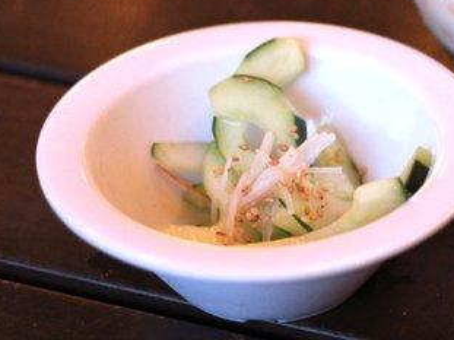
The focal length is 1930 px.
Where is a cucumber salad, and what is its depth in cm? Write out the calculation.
Location: (273, 164)
Edge pixels: (154, 143), (402, 202)
Apparent size = sqrt((402 - 154)^2 + (202 - 143)^2) = 255 px
Real size ≈ 6.9 cm
Distance from the camera = focal length * real size / apparent size = 1930 * 6.9 / 255 = 52.2 cm
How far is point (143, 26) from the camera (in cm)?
63.0
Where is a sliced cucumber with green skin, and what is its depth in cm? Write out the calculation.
Location: (358, 210)
Edge pixels: (264, 245), (403, 187)
Apparent size = sqrt((403 - 264)^2 + (245 - 187)^2) = 151 px
Real size ≈ 3.9 cm
Distance from the camera = focal length * real size / apparent size = 1930 * 3.9 / 151 = 49.8 cm
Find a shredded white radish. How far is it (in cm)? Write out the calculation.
Location: (267, 181)
Edge pixels: (213, 219), (335, 134)
Apparent size = sqrt((335 - 213)^2 + (219 - 134)^2) = 149 px
Real size ≈ 4.0 cm
Distance from the camera = focal length * real size / apparent size = 1930 * 4.0 / 149 = 51.8 cm
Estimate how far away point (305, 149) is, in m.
0.523
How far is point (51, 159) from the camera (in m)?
0.490
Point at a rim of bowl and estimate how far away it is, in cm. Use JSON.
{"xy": [260, 261], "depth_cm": 46.1}
